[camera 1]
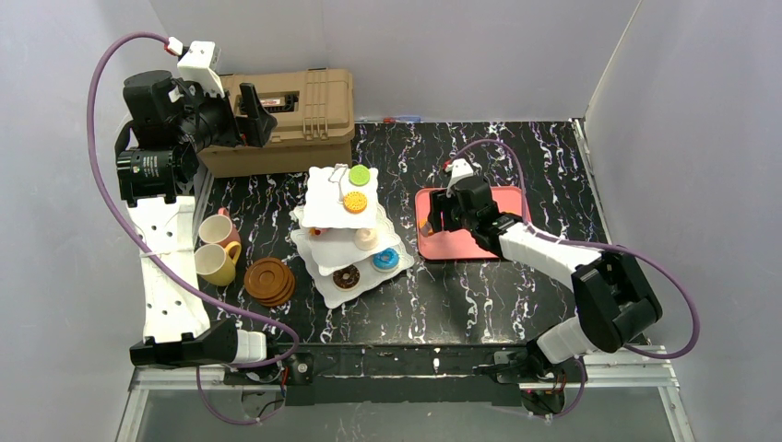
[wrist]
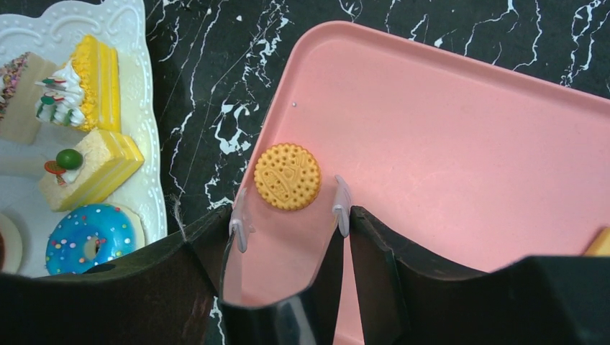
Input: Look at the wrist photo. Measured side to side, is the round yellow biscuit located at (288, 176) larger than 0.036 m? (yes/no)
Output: yes
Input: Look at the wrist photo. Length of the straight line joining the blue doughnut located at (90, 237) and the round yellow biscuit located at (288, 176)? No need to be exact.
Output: approximately 0.15 m
